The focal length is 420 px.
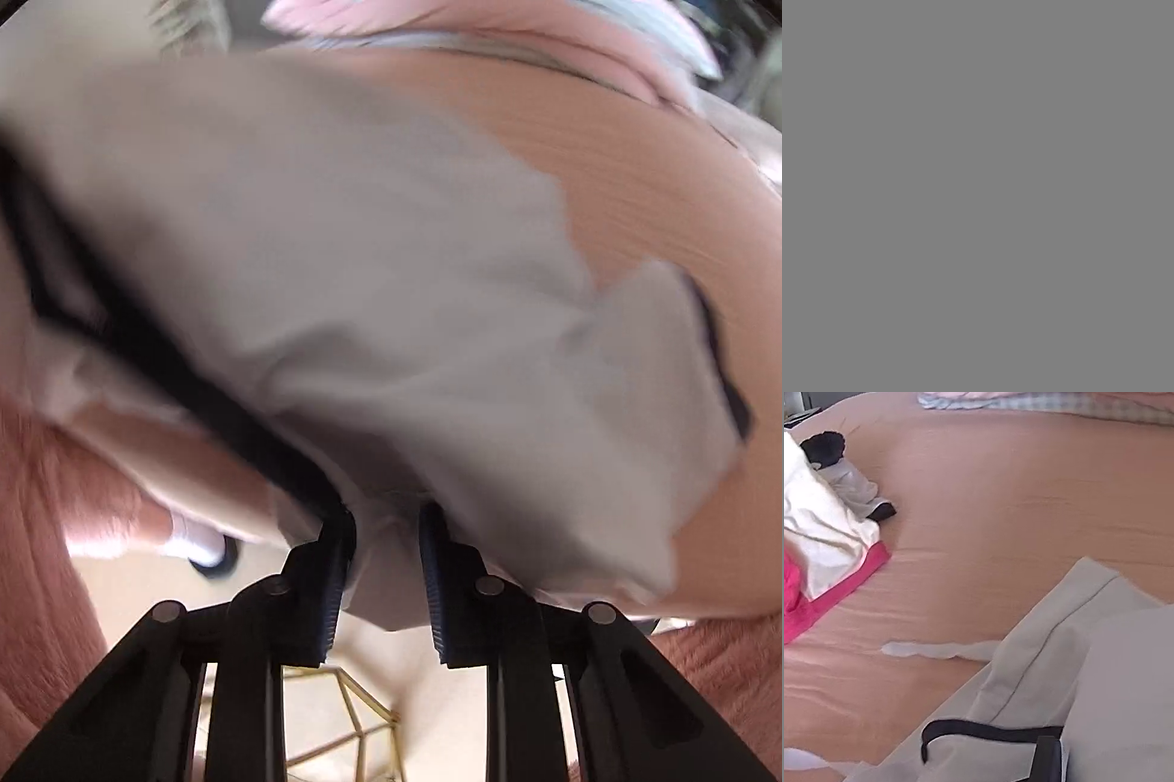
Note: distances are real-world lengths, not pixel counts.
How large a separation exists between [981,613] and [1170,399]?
0.624 metres

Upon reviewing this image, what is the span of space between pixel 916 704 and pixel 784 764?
11.6 cm

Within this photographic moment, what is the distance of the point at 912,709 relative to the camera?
0.982 feet

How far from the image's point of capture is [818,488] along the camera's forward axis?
0.472 metres

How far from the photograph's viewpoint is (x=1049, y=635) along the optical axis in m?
0.307

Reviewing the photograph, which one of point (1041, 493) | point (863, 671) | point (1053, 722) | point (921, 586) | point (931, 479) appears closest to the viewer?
point (1053, 722)

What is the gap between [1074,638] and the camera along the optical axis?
0.297 m

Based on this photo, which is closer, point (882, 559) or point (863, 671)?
point (863, 671)

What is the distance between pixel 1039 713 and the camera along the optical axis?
0.855 feet

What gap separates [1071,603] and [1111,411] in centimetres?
62.4

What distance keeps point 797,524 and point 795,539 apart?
0.024 meters

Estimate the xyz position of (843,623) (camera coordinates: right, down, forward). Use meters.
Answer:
(-0.131, 0.032, 0.389)

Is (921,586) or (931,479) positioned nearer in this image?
(921,586)

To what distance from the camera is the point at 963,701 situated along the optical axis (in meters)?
0.295

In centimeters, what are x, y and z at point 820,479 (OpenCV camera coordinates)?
(-19.8, -13.3, 48.2)

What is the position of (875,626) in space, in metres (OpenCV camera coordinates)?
(-0.097, 0.034, 0.379)

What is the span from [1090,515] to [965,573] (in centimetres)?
17.6

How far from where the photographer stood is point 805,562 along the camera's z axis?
442 mm

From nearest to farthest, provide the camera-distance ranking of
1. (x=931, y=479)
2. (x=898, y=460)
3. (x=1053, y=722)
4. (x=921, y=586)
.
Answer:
(x=1053, y=722) < (x=921, y=586) < (x=931, y=479) < (x=898, y=460)

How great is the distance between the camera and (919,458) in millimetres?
717

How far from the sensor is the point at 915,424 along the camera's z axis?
2.939 feet

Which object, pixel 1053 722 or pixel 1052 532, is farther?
pixel 1052 532

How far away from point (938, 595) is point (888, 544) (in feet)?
0.430
